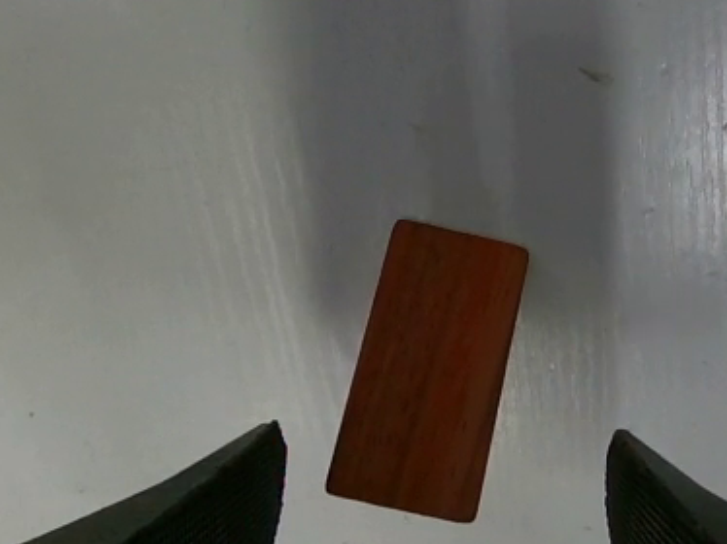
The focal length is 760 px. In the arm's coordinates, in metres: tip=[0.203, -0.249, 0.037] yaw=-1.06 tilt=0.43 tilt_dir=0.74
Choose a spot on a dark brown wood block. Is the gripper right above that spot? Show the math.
Dark brown wood block: pixel (428, 377)
Going straight down, the gripper lands at: (441, 439)
Gap right in the image ≈ -0.004 m
Gap up in the image ≈ 0.009 m
Image right, in the arm's axes = (cos(yaw), sin(yaw)) = (cos(-1.06), sin(-1.06)) = (0.489, -0.872)
Image up, in the arm's axes = (-sin(yaw), cos(yaw)) = (0.872, 0.489)
Move = gap right × image right + gap up × image up = -0.004 × (0.489, -0.872) + 0.009 × (0.872, 0.489) = (0.006, 0.008) m
New position = tip + move = (0.203, -0.249) + (0.006, 0.008) = (0.209, -0.241) m
Distance to move = √(0.006² + 0.008²) = 0.010 m
Lined up (within 0.02 m)? 0.010 < 0.02, so yes
